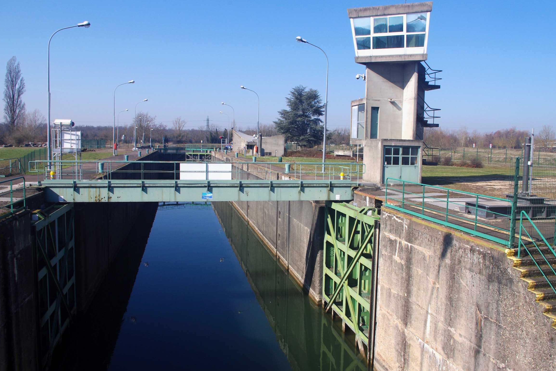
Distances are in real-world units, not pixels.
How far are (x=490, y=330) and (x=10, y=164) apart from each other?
21859mm

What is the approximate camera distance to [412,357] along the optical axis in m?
9.84

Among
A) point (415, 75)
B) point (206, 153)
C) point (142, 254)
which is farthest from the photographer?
point (206, 153)

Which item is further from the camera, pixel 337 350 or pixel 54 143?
pixel 54 143

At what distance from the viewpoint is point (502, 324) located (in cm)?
721

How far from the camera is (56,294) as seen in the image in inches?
510

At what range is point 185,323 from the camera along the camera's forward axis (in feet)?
50.0

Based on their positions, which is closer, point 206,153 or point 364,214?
point 364,214

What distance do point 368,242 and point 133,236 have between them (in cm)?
2043

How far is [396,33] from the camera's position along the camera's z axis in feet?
61.0

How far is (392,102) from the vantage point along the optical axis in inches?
771

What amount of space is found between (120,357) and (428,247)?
9.80 m

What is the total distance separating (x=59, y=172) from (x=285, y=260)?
36.1 ft

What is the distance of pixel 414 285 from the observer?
9.92m

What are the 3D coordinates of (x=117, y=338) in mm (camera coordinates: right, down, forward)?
(-5372, 5149, 14321)

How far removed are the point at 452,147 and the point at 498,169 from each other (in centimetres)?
1750

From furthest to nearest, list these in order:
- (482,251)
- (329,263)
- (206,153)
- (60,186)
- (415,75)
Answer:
(206,153) → (415,75) → (329,263) → (60,186) → (482,251)

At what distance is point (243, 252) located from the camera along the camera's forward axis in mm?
24941

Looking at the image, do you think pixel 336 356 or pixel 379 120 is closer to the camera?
pixel 336 356

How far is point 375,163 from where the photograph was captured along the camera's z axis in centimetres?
1764

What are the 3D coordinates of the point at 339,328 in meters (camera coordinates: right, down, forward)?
(2.14, 4.99, 14.74)

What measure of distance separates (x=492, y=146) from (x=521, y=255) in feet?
140

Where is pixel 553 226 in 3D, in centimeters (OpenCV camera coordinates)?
(578, 86, 876)
